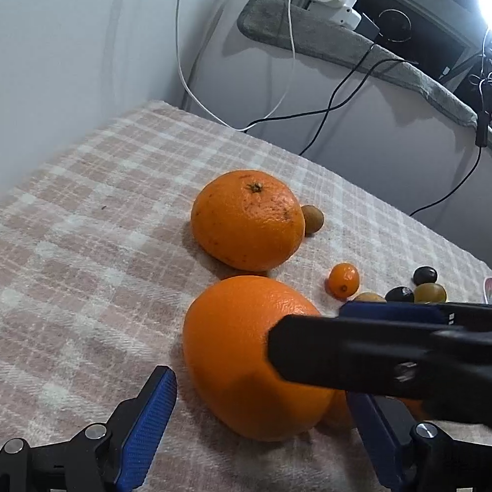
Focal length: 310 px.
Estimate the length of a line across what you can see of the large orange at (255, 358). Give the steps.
Actual span ~ 6.9 cm
Endpoints: (240, 276), (270, 440)
Span in pixels = sqrt((270 - 240)**2 + (440 - 276)**2) = 167 px
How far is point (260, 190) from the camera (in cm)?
17.6
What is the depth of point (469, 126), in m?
0.37
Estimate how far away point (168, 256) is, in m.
0.18
